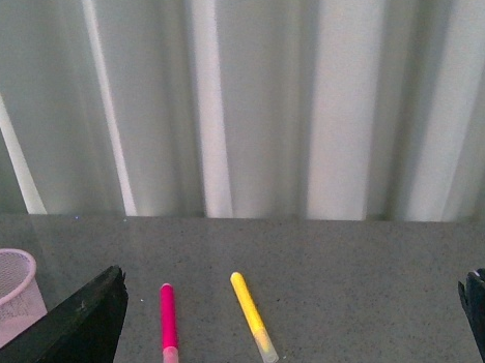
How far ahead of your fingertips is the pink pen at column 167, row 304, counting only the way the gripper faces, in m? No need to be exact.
0.27 m

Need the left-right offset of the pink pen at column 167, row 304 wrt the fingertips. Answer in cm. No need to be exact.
11 cm to the left

